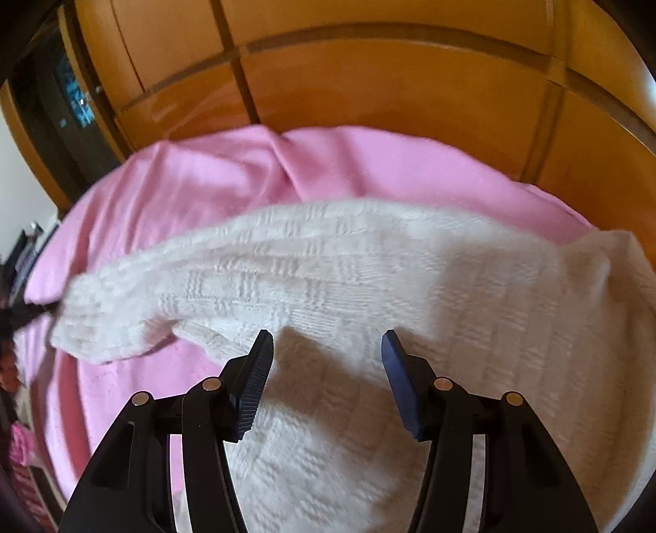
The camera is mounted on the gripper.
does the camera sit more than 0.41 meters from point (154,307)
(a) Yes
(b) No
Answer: b
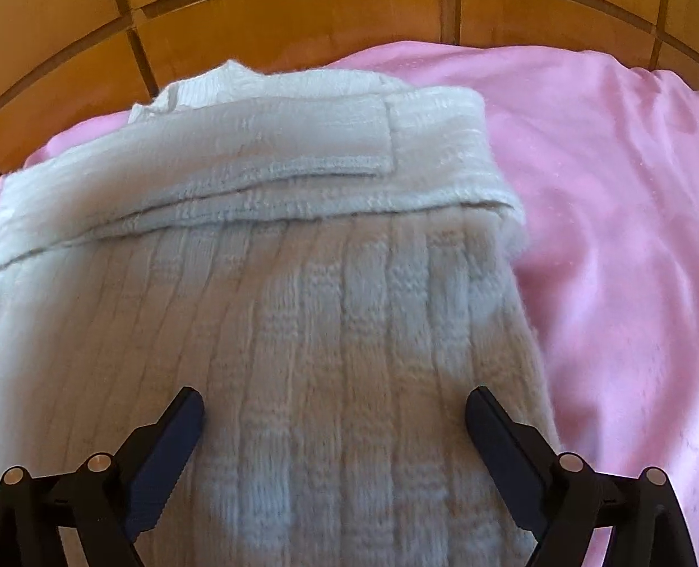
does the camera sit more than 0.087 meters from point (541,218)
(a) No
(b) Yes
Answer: b
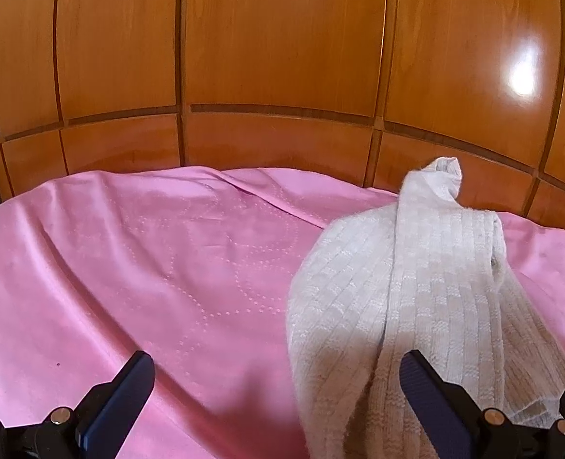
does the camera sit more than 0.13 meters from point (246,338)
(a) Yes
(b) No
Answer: a
